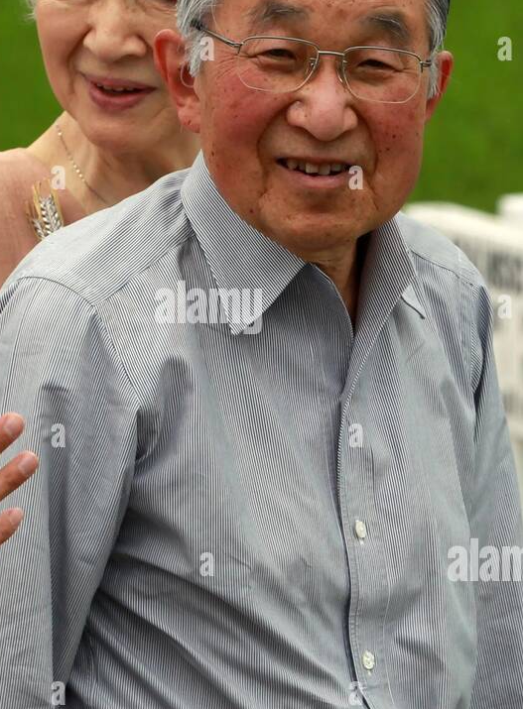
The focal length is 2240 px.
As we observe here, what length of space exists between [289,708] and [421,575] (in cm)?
23

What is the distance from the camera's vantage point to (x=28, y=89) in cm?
1364

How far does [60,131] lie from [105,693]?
106 cm

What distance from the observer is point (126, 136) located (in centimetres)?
314

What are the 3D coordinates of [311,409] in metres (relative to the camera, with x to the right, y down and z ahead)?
(0.06, 0.06, 2.59)

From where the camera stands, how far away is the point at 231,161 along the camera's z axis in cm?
254

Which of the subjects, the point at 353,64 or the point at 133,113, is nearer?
the point at 353,64

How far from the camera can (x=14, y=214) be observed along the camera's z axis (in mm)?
3139

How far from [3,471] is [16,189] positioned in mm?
915

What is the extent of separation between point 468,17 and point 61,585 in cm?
1304

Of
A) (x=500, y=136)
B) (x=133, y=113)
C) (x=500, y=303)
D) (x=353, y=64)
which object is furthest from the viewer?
(x=500, y=136)

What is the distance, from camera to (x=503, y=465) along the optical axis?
2.86 metres

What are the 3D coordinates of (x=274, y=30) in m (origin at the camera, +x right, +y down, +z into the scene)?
(0.01, -0.36, 2.49)

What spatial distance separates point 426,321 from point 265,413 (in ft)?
0.98

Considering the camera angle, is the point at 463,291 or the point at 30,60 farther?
the point at 30,60

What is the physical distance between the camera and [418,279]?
2773mm

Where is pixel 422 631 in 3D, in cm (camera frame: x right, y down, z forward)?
(19, 32, 259)

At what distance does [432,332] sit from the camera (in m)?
2.74

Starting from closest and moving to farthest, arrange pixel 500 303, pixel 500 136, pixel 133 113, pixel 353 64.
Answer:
pixel 353 64, pixel 133 113, pixel 500 303, pixel 500 136

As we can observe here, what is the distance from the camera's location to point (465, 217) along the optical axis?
507 centimetres

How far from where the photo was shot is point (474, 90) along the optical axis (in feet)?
46.3

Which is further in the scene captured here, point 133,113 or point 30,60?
point 30,60

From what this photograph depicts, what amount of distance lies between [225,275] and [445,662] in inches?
20.3
